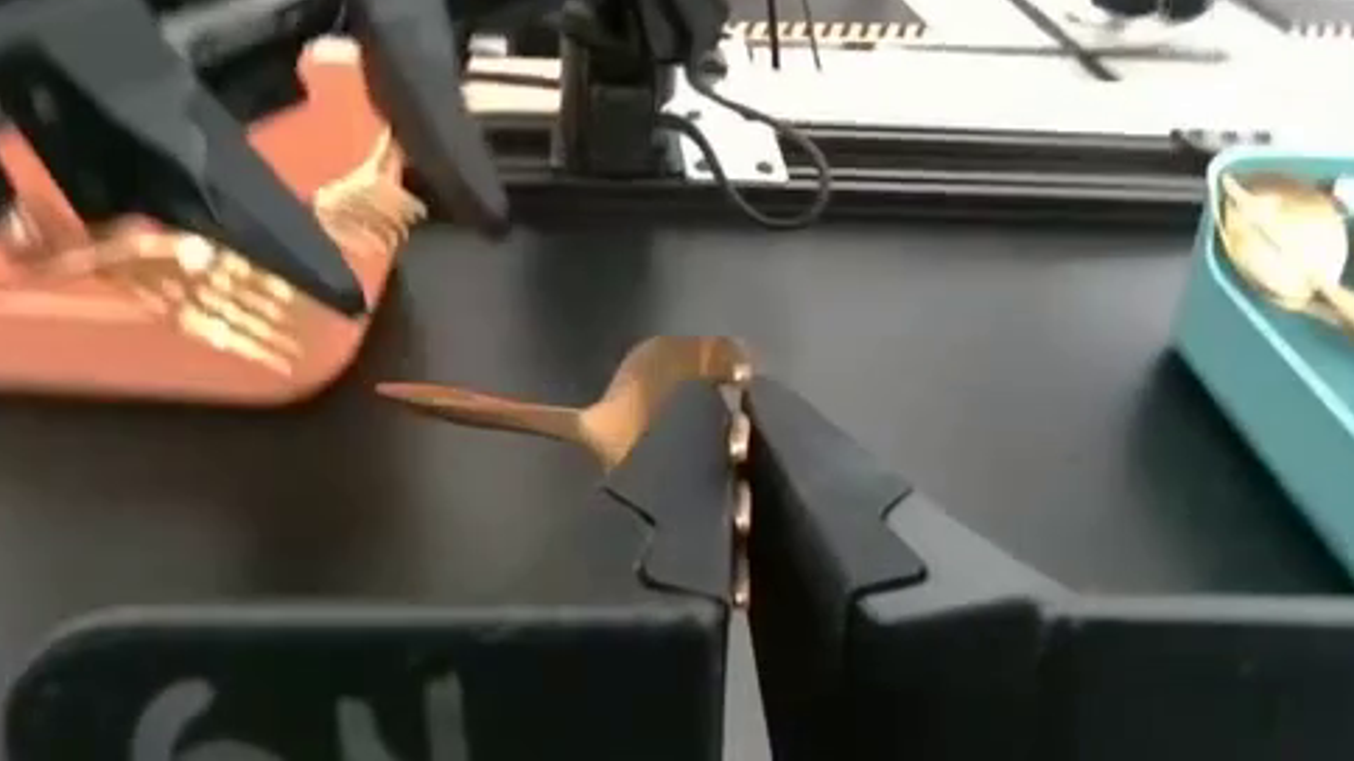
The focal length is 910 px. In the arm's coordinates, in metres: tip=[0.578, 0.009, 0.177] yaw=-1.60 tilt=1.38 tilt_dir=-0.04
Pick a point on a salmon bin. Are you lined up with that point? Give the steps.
Salmon bin: at (71, 325)
Where the gripper would land, going straight down: below the image
Gap right in the image ~ -0.197 m
Gap up in the image ~ 0.158 m
Image right, in the arm's axes = (cos(yaw), sin(yaw)) = (cos(-1.60), sin(-1.60)) = (-0.029, -1.000)
Image up, in the arm's axes = (-sin(yaw), cos(yaw)) = (1.000, -0.029)
Move = gap right * image right + gap up * image up = -0.197 * (-0.029, -1.000) + 0.158 * (1.000, -0.029) = (0.164, 0.192) m
Goal = tip + move = (0.578, 0.009) + (0.164, 0.192) = (0.742, 0.201) m
Distance to move = sqrt(0.164**2 + 0.192**2) = 0.253 m
Lined up (within 0.02 m)? 0.253 >= 0.02, so no
